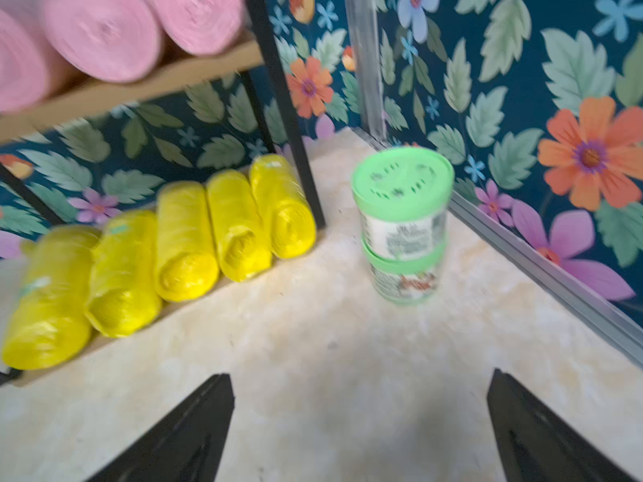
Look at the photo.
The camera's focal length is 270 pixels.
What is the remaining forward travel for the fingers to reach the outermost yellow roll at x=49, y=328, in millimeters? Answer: 95 mm
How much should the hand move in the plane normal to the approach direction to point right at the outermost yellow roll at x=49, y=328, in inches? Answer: 9.6 in to the left, 2.7 in down
